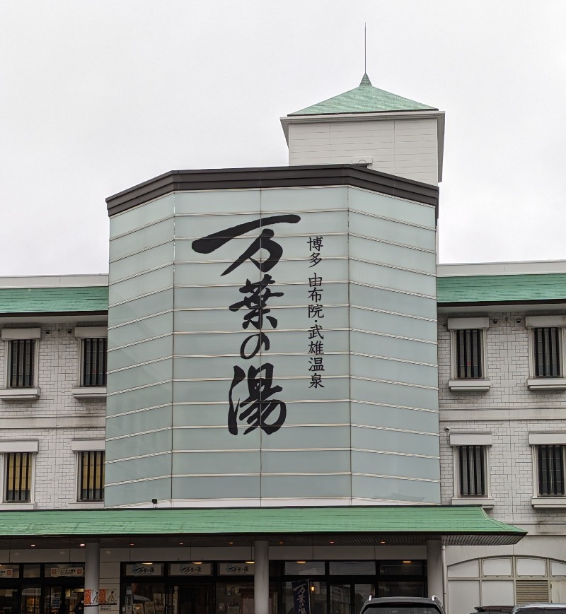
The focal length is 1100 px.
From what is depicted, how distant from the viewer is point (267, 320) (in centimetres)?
3378

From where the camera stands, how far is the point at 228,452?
108ft

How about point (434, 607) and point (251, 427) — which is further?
point (251, 427)

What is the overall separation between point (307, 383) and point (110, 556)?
28.3ft

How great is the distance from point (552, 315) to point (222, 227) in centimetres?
1133

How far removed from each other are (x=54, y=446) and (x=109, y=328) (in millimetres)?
4735

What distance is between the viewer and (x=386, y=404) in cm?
3338

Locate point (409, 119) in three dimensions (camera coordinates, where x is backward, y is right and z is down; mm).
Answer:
(-43531, 5012, -7427)

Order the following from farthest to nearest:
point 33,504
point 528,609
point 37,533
1. point 33,504
2. point 37,533
3. point 528,609

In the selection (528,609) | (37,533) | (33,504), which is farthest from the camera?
(33,504)

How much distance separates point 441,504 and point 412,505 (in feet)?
9.14

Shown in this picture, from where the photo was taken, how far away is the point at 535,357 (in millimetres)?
36375

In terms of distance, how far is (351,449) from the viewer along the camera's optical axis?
32469mm

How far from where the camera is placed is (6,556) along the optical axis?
3603cm

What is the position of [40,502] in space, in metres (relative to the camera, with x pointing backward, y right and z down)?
(-36.62, -8.05, 6.51)

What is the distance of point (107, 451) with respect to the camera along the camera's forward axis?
3478 centimetres

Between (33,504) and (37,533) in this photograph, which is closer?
(37,533)

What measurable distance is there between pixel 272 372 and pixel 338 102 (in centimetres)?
1598

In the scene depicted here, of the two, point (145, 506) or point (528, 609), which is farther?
point (145, 506)

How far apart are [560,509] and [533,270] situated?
8059 mm

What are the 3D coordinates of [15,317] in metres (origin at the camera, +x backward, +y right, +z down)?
(-37.47, -9.10, 0.36)

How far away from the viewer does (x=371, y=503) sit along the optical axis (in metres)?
32.2

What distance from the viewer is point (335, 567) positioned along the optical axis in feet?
113
